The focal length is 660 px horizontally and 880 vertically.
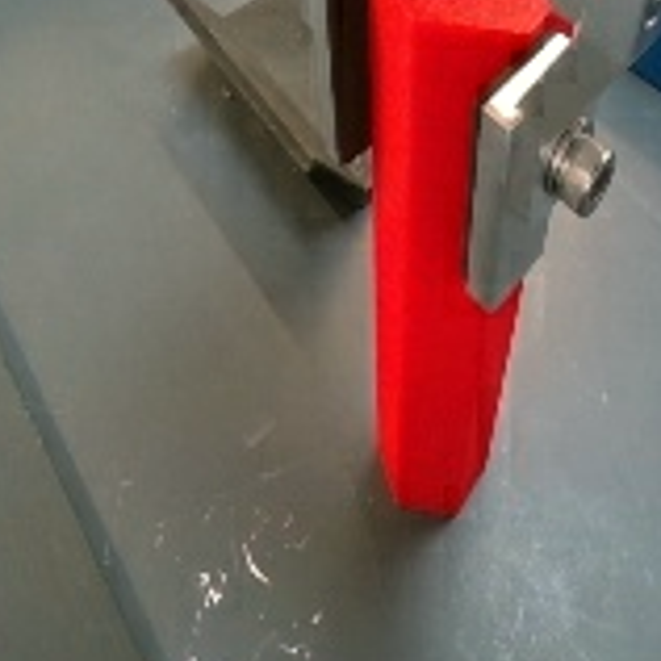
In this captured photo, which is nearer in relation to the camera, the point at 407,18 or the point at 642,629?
the point at 407,18

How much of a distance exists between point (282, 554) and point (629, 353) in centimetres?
14.8

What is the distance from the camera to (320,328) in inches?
10.50

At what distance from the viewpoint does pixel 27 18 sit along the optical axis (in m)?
0.36

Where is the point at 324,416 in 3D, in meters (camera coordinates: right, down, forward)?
(-0.002, 0.024, 0.250)

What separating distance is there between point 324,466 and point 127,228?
4.89 inches

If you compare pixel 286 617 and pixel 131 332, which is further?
pixel 131 332

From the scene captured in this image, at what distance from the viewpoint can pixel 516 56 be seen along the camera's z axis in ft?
0.38

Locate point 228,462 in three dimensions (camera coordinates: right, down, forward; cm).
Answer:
(-3.7, 3.6, 24.4)

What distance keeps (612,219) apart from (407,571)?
6.04 inches

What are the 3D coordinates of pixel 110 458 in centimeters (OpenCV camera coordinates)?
(-8.0, 3.5, 24.9)

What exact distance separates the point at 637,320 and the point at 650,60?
0.389 feet

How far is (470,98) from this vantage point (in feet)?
0.40

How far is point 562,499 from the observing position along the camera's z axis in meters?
0.23

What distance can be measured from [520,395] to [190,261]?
14.4 centimetres

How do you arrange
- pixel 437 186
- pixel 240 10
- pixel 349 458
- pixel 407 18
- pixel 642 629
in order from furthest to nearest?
pixel 240 10
pixel 349 458
pixel 642 629
pixel 437 186
pixel 407 18

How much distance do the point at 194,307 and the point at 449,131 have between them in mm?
168

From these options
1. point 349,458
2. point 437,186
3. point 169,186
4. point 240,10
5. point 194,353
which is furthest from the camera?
point 240,10

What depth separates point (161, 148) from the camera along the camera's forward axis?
0.32m

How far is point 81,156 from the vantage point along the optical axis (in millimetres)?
315

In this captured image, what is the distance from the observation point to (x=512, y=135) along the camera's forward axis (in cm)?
10.7

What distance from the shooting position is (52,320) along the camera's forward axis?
10.90 inches

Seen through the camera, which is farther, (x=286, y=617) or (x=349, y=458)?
(x=349, y=458)
